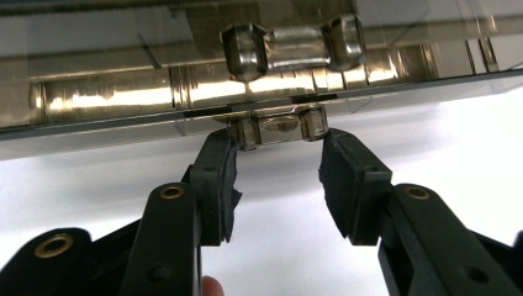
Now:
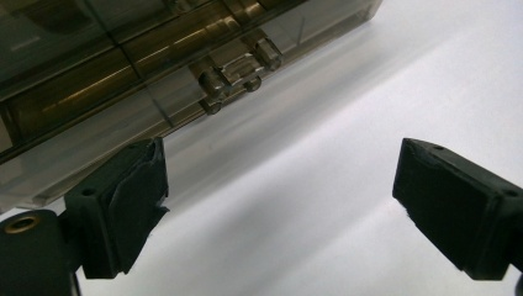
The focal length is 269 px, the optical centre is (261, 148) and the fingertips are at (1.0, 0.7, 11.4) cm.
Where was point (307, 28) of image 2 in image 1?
[368, 106]
